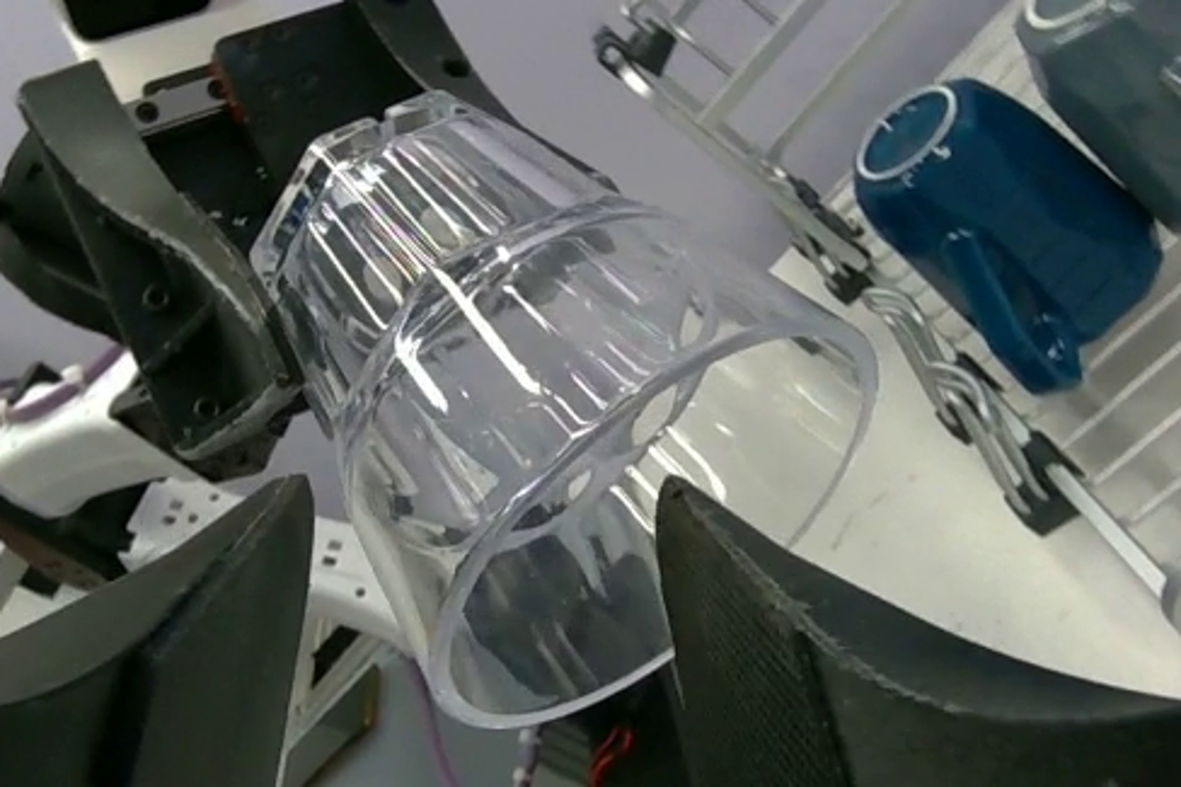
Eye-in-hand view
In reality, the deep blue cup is 74 millimeters wide.
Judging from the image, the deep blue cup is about 126 millimeters long.
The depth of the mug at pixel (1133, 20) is 322 millimeters.
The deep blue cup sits 368 millimeters from the camera.
